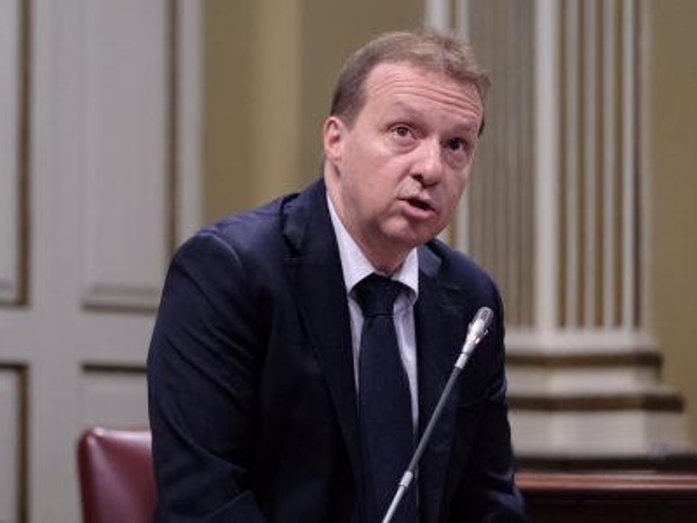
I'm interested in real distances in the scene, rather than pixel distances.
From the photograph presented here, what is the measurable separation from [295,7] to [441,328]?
5.81m

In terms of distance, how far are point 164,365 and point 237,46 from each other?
6244 millimetres

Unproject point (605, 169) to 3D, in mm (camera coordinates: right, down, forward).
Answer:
(629, -224, 9601)

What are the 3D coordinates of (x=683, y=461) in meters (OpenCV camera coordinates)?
(0.81, 0.48, 9.42)

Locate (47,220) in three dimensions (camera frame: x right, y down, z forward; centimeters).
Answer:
(-75, -10, 983)

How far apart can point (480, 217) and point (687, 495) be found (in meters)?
3.48

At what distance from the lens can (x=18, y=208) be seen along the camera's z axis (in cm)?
963

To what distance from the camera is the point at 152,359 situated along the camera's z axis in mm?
4595

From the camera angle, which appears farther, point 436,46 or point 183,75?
point 183,75

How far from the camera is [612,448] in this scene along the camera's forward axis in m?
9.37

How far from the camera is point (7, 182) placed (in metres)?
9.56

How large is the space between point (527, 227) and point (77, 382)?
1.22 m

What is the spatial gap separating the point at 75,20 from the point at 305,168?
0.81m

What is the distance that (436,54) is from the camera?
14.8ft

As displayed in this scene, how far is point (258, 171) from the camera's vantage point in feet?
35.0

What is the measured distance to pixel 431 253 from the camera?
4.94 m

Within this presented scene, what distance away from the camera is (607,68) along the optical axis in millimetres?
9586

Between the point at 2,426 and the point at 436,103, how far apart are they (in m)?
5.07

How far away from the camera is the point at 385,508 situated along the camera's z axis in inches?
175

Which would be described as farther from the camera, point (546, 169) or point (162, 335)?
point (546, 169)
